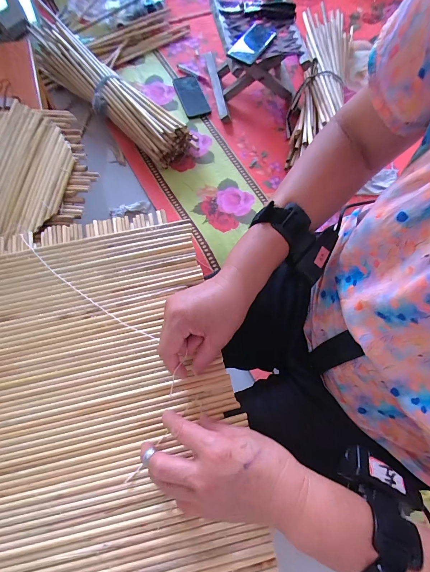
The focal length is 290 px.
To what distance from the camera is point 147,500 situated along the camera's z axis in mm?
281

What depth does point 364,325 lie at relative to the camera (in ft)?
0.88

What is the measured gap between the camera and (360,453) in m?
0.25

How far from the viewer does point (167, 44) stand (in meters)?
0.99

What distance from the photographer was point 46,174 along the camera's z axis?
0.54 meters

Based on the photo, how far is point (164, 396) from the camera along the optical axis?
0.32 metres

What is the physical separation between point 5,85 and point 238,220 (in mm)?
534

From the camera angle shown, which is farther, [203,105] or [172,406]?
[203,105]

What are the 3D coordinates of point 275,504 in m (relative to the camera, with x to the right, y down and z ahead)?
(0.050, 0.181, 0.218)

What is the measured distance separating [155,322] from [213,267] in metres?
0.38

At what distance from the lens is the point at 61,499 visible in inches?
11.10

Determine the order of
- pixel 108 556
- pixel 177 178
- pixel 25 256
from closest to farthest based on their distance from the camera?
pixel 108 556 < pixel 25 256 < pixel 177 178

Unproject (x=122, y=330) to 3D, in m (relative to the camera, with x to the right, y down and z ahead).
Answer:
(-0.113, 0.057, 0.350)

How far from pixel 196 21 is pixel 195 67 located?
195mm

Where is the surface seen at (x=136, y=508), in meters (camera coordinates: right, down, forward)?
(-0.081, 0.233, 0.279)

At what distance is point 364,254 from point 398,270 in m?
0.04

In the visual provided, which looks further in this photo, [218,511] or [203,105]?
[203,105]

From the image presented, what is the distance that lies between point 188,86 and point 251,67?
22.6cm

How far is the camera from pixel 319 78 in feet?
2.74

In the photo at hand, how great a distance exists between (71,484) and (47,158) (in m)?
0.53

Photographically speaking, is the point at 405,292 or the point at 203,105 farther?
the point at 203,105

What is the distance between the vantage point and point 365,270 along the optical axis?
28.2 cm

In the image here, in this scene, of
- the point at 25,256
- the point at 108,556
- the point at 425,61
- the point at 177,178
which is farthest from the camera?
the point at 177,178
